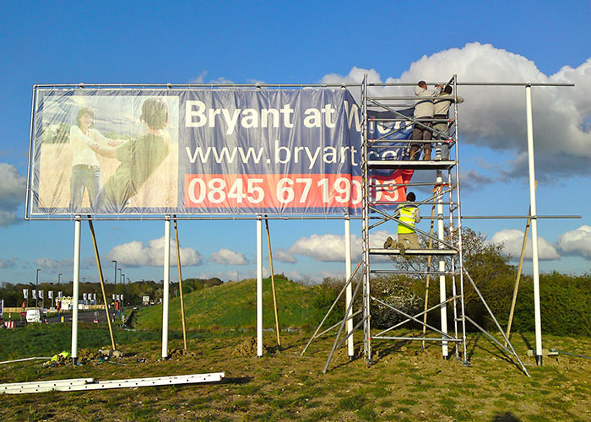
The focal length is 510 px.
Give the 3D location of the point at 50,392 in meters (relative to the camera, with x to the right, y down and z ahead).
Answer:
(-4.46, 3.31, 9.30)

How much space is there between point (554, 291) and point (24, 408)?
1618cm

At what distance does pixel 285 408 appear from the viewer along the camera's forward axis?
8.21m

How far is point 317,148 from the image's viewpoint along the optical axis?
1297 cm

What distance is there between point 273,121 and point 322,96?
1.41m

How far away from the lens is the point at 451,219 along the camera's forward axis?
11820 mm

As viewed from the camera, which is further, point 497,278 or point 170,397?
point 497,278

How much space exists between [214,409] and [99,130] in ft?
25.9

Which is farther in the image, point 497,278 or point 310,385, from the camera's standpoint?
point 497,278

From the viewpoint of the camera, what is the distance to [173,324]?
35125 mm

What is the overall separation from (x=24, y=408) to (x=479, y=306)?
15.7 m

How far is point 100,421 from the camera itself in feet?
24.9

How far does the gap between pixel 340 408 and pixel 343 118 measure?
7349 millimetres

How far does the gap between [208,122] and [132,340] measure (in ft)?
42.6

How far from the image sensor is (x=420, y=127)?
1229 cm

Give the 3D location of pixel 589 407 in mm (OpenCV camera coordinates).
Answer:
(4852, 3237, 8422)

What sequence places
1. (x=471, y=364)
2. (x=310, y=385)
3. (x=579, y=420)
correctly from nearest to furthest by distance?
(x=579, y=420)
(x=310, y=385)
(x=471, y=364)

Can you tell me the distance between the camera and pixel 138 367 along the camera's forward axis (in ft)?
38.3

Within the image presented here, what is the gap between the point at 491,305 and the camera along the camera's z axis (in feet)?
63.4

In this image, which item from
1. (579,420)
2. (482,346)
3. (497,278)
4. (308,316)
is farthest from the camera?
(308,316)

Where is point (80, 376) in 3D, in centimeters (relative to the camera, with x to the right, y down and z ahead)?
(-457, 351, 1086)

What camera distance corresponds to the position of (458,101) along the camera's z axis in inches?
477
